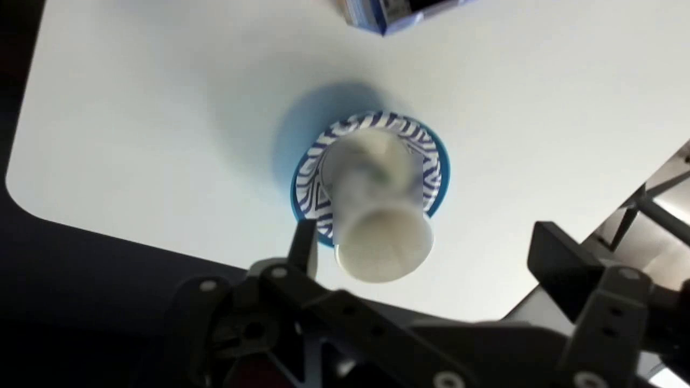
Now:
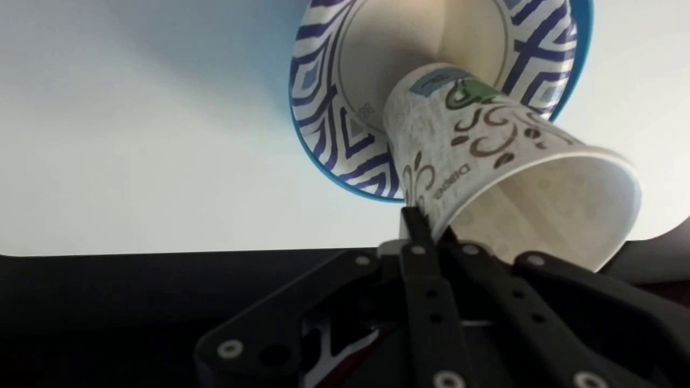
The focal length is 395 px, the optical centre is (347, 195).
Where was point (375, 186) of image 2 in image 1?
[325, 230]
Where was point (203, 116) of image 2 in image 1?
[229, 163]
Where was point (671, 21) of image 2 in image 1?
[498, 184]
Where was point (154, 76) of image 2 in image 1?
[212, 134]
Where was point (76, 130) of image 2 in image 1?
[148, 151]
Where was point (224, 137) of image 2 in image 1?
[236, 179]
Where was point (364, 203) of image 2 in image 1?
hidden
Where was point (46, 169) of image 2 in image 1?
[112, 168]
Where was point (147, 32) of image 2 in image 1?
[220, 111]
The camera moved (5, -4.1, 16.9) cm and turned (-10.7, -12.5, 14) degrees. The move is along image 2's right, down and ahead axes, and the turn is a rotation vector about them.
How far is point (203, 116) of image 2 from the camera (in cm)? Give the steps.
In image 1: (229, 163)
Lens distortion: small
Without the rotation = (229, 163) rotated by (10.7, 12.5, -14) degrees = (303, 109)
Shift in x = 303 - 203 = 100 px
Pixels from centre = 303 - 347 = -44 px
Depth = (focal length * move right - pixels from centre * move ahead) / shift = (395 * 5 - (-44) * 16.9) / 100 = (1975 - (-743.6)) / 100 = 2718.6 / 100 = 27.2 cm
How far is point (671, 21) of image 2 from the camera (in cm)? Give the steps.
In image 1: (498, 184)
Lens distortion: small
Without the rotation = (498, 184) rotated by (10.7, 12.5, -14) degrees = (596, 49)
Shift in x = 596 - 671 = -75 px
Pixels from centre = 596 - 347 = 249 px
Depth = (focal length * move right - pixels from centre * move ahead) / shift = (395 * 5 - 249 * 16.9) / (-75) = (1975 - 4208.1) / (-75) = -2233.1 / (-75) = 29.8 cm
